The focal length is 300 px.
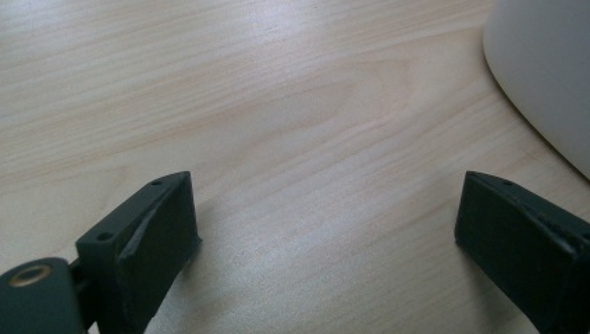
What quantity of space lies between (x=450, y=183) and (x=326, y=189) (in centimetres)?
5.1

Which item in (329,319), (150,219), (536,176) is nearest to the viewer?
(150,219)

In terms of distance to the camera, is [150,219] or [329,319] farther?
[329,319]

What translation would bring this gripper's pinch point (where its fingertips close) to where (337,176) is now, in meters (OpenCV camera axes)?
(0.008, -0.004, 0.010)

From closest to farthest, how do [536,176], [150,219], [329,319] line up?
[150,219], [329,319], [536,176]

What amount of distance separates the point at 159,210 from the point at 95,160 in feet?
0.248

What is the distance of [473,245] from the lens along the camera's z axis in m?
0.087

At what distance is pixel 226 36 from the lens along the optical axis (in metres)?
0.156

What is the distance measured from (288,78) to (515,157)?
105 mm

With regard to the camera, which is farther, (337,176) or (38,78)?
(38,78)

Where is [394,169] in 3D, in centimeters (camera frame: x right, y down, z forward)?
(4.1, 0.1, 12.5)

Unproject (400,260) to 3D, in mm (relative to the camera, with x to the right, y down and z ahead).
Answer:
(38, 34, 109)

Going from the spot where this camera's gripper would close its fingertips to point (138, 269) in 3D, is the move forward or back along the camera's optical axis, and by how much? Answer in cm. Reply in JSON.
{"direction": "back", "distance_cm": 5.0}

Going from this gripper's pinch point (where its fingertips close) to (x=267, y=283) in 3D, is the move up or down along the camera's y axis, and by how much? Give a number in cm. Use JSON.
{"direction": "down", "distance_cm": 3.3}

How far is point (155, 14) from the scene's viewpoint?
164mm

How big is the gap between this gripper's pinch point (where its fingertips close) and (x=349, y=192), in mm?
14

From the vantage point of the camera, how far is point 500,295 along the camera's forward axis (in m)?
0.102

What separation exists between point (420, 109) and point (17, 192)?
17.4cm

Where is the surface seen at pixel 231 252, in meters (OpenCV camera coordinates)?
(-0.023, 0.031, 0.111)

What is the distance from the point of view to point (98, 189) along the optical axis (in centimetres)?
12.2

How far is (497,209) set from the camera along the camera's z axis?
77 mm

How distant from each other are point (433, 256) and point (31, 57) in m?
0.209

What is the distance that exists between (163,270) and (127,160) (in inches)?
2.81

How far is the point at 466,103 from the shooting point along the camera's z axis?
0.455 feet

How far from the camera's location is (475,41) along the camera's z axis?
155 mm

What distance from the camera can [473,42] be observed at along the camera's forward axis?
15.5 centimetres
